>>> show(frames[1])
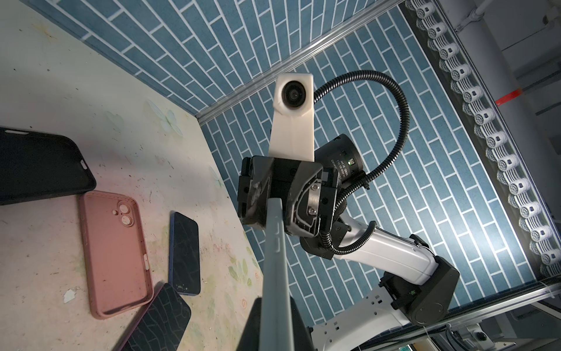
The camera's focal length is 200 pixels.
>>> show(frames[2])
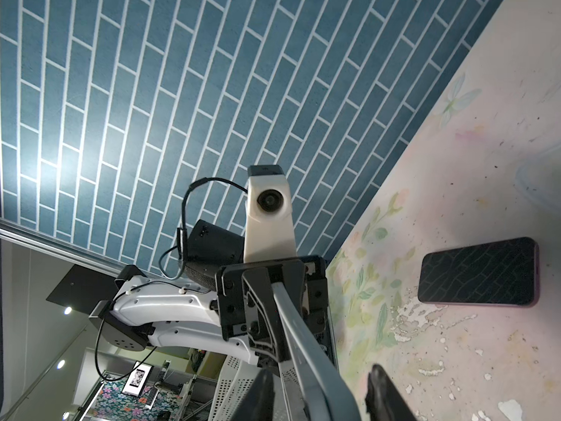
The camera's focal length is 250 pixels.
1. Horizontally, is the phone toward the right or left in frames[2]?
Right
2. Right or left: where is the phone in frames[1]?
Left
